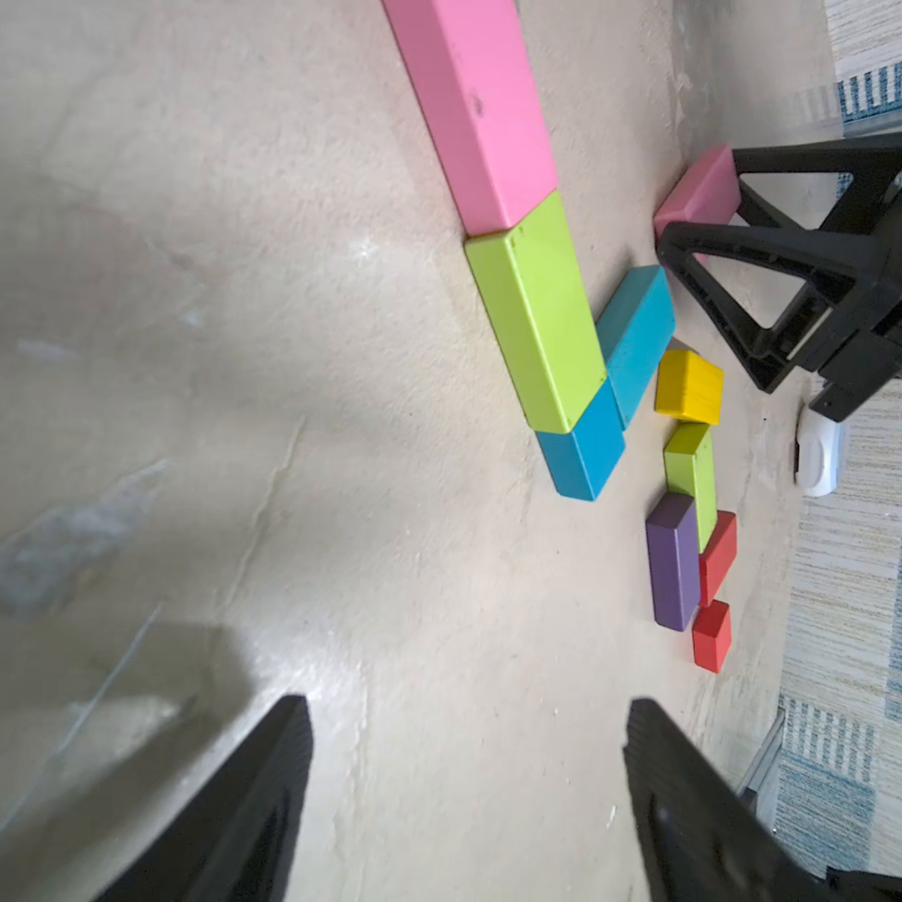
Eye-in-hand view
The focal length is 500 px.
What up/down adjustment of the end effector, in its own frame, centers it on the lime green block at pixel (x=525, y=261)? up: 6.8 centimeters
What's the move from fingertips to the pink rectangular block at pixel (x=460, y=39), per gripper axis? left: 0.3 centimeters, up: 11.0 centimeters, forward: 6.6 centimeters
Fingertips: closer than 9.8 centimeters to the teal block at pixel (x=635, y=324)? Answer yes or no. no
